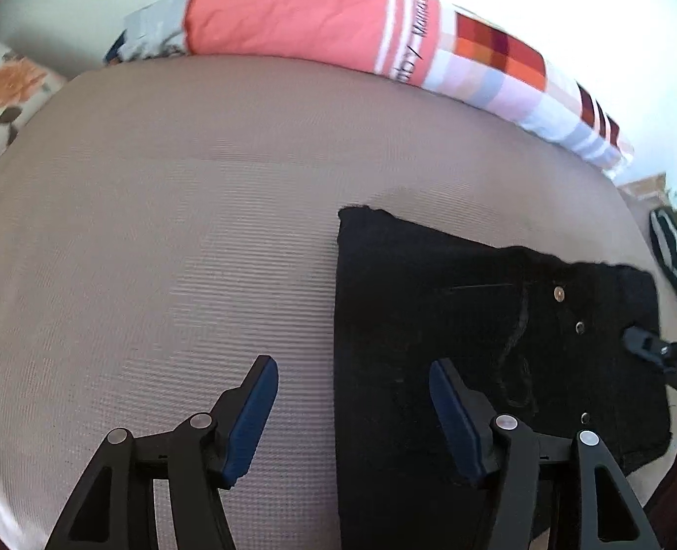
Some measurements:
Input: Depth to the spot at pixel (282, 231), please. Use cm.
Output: ~21 cm
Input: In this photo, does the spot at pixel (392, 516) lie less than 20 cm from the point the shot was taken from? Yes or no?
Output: Yes
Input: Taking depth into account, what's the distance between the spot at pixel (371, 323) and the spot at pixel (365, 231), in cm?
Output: ~6 cm
